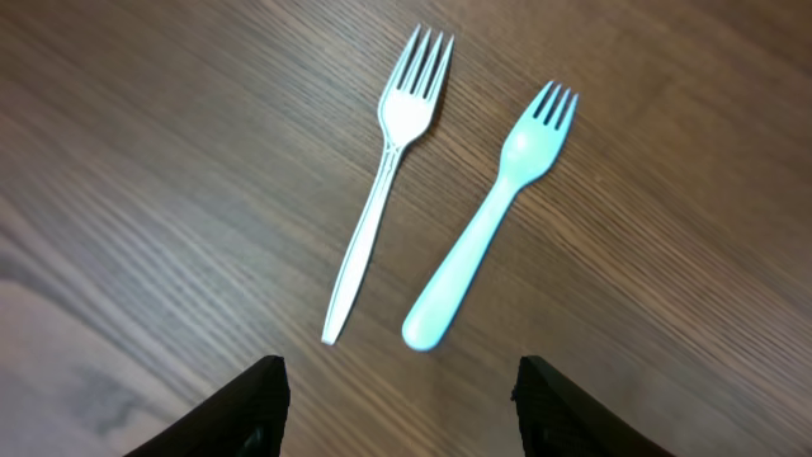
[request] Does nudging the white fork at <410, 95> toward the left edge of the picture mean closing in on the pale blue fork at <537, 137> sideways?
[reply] no
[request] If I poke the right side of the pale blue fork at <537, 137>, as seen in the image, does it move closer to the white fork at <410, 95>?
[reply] yes
